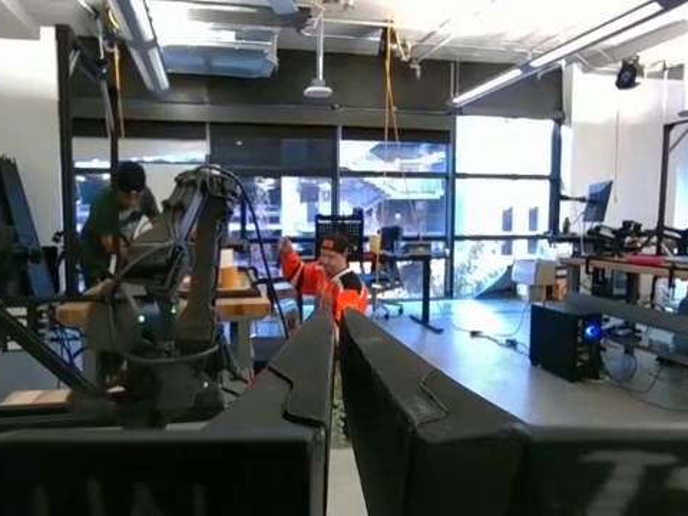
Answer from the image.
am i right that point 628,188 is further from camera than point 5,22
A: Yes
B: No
A
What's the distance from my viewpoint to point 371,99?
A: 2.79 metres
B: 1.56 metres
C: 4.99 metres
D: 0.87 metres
C
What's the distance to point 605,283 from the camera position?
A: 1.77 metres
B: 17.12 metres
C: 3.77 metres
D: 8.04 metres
C
